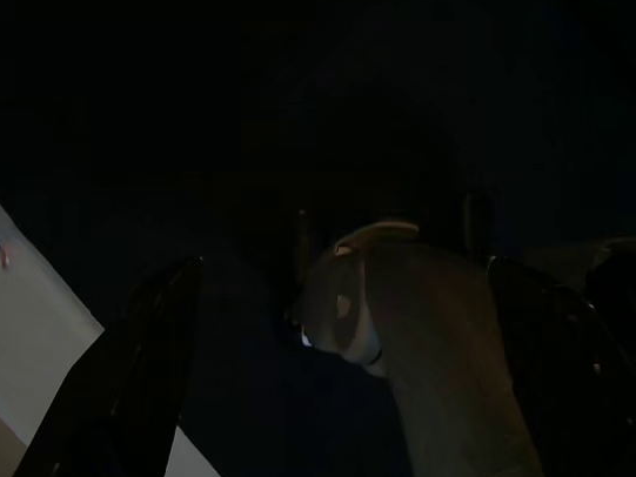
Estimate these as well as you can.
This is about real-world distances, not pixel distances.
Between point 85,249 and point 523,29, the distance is 76 cm.
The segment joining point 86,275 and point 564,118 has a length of 77 cm.
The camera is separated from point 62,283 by 56 cm.
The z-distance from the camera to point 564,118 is 80 cm.
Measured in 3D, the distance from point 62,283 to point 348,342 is 39 cm.
